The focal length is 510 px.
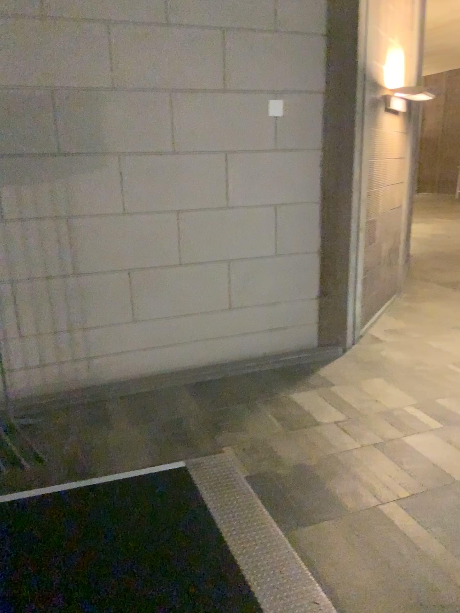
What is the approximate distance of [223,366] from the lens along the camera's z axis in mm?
4039

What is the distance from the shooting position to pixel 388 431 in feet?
9.95

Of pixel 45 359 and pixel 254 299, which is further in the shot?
pixel 254 299

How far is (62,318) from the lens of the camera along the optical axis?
358 cm

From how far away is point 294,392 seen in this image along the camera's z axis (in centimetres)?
359

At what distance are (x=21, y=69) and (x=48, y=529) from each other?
8.59ft

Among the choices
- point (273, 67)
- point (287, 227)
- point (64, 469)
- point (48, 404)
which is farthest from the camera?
point (287, 227)

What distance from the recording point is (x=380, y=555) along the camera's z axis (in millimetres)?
2090

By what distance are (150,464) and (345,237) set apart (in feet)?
7.65

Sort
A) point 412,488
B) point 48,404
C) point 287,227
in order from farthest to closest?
point 287,227 > point 48,404 > point 412,488

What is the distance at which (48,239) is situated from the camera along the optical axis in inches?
134

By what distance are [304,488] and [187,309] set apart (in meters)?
1.77

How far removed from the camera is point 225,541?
2164mm

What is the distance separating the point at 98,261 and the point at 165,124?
1056mm

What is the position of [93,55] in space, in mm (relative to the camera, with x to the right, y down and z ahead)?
(-864, -1561, 3244)

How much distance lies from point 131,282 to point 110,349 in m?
0.53

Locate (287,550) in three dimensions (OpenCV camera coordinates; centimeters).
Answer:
(24, 104, 211)

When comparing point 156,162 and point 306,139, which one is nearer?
point 156,162

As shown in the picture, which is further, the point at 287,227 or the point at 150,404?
the point at 287,227

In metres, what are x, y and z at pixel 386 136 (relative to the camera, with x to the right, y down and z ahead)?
(1.51, -1.57, 4.89)

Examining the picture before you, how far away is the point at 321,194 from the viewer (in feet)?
13.4

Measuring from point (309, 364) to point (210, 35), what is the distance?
99.0 inches

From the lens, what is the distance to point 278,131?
3820 millimetres
